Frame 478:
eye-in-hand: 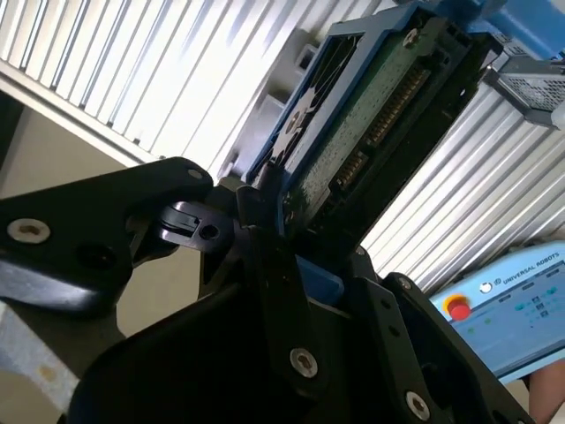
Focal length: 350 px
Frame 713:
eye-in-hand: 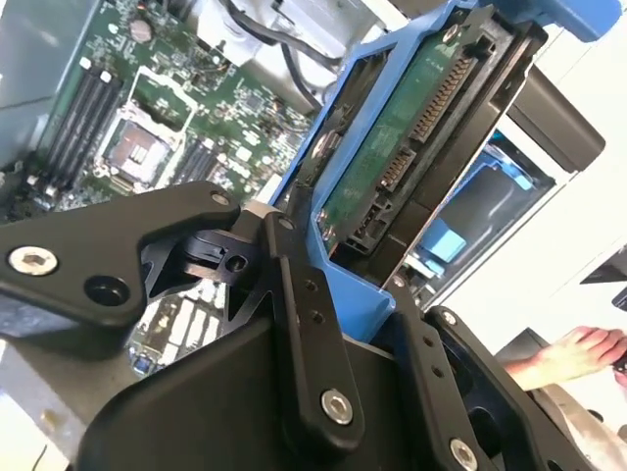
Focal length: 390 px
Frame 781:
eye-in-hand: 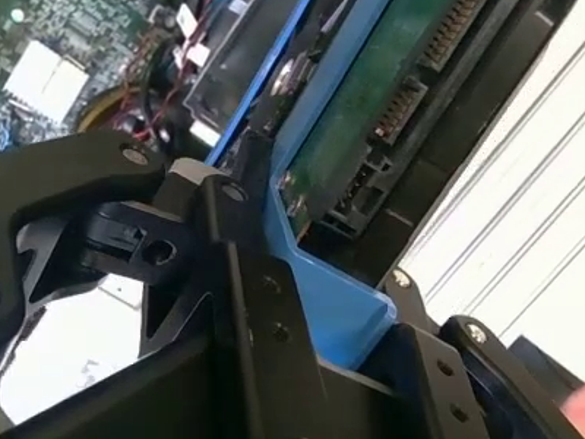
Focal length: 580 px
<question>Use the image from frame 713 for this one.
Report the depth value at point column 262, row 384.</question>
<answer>Looks like 7 centimetres.</answer>
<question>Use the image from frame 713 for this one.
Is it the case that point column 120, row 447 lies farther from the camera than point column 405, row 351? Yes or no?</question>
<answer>No.</answer>
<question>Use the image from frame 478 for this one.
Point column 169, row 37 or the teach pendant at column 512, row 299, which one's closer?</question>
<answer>point column 169, row 37</answer>
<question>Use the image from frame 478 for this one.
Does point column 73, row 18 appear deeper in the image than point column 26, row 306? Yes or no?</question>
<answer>Yes.</answer>
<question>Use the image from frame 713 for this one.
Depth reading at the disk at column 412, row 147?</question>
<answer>11 centimetres or so.</answer>
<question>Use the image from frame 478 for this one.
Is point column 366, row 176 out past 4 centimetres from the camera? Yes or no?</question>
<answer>Yes.</answer>
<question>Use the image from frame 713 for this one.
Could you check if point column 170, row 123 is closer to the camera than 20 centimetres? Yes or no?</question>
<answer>No.</answer>
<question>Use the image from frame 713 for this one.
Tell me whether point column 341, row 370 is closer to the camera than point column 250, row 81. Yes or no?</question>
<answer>Yes.</answer>
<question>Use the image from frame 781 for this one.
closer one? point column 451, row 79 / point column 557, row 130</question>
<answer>Point column 451, row 79, it seems.</answer>
